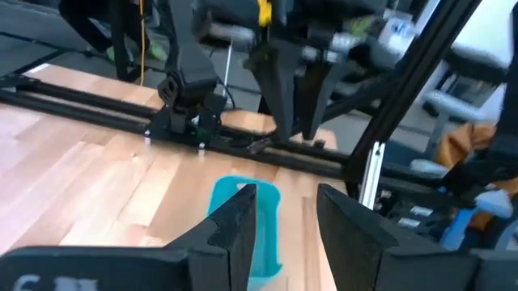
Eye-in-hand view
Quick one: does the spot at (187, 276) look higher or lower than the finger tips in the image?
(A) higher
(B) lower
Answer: (B) lower
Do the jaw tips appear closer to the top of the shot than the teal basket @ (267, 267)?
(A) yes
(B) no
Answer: (A) yes
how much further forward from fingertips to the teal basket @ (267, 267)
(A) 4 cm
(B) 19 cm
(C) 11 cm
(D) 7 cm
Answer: (B) 19 cm
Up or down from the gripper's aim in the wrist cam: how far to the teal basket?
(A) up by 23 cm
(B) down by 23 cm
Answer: (B) down by 23 cm
